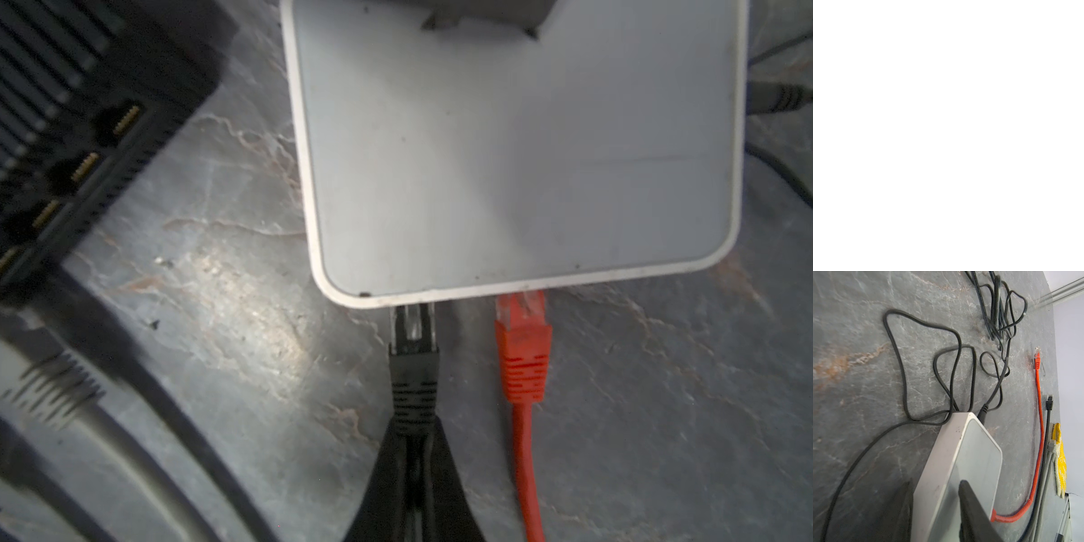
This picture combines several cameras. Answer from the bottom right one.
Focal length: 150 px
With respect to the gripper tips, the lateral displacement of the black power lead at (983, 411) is 5.7 cm to the right.
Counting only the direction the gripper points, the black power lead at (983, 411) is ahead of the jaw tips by 8.2 cm.
